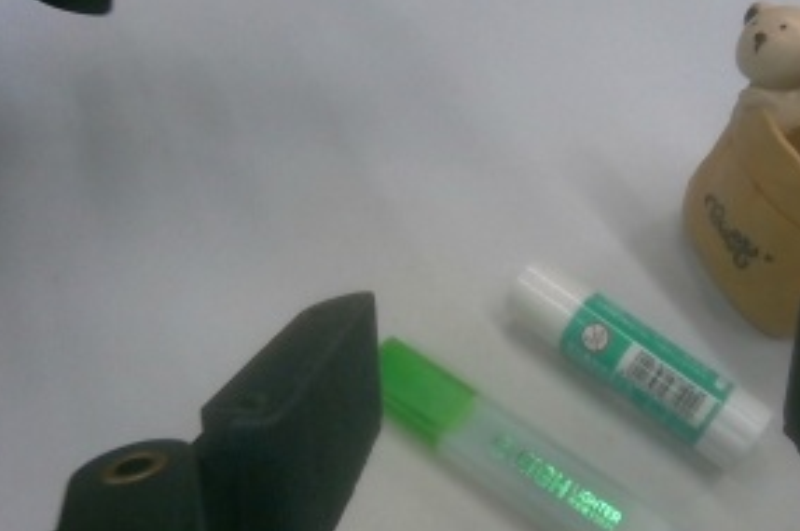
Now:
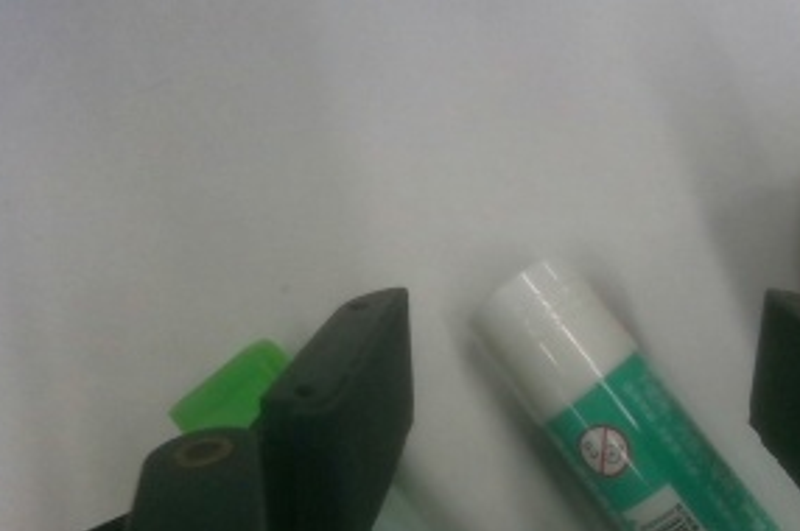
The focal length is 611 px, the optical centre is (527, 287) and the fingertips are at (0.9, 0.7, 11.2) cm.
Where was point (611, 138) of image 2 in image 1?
[555, 212]
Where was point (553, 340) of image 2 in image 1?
[551, 293]
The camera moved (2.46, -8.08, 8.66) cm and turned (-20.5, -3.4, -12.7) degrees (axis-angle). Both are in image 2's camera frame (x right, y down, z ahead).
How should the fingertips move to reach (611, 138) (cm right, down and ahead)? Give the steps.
Match in image 1: (555, 212)
Lens distortion: small
Without the rotation = (555, 212) rotated by (20.5, 3.4, 12.7) degrees = (641, -16)
Disparity in y = -16 − 138 = -154 px
Pixels from centre = -16 − 287 = -303 px
Depth = (focal length × move down − pixels from centre × move ahead) / disparity = (611 × (-8.08) − (-303) × 8.66) / (-154) = (-4936.88 − (-2623.98)) / (-154) = -2312.9 / (-154) = 15.0 cm
Right of the camera = (x − centre x) × depth / focal length = (611 − 527) × 15.0 / 611 = 2.1 cm
Down from the camera = (y − centre y) × depth / focal length = (138 − 287) × 15.0 / 611 = -3.7 cm
Offset = (right, down, depth) − fingertips = (2.1, -3.7, 15.0) − (0.9, 0.7, 11.2) = (1.2, -4.4, 3.8) cm
Between the fingers? no
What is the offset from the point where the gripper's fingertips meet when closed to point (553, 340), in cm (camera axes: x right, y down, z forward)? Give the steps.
Match in image 1: (551, 293)
Lens distortion: small
Without the rotation = (551, 293) rotated by (20.5, 3.4, 12.7) degrees = (614, 77)
Disparity in y = 77 − 340 = -263 px
Pixels from centre = 77 − 287 = -210 px
Depth = (focal length × move down − pixels from centre × move ahead) / disparity = (611 × (-8.08) − (-210) × 8.66) / (-263) = (-4936.88 − (-1818.6)) / (-263) = -3118.28 / (-263) = 11.9 cm
Right of the camera = (x − centre x) × depth / focal length = (553 − 527) × 11.9 / 611 = 0.5 cm
Down from the camera = (y − centre y) × depth / focal length = (340 − 287) × 11.9 / 611 = 1.0 cm
Offset = (right, down, depth) − fingertips = (0.5, 1.0, 11.9) − (0.9, 0.7, 11.2) = (-0.4, 0.3, 0.7) cm
Between the fingers? maybe
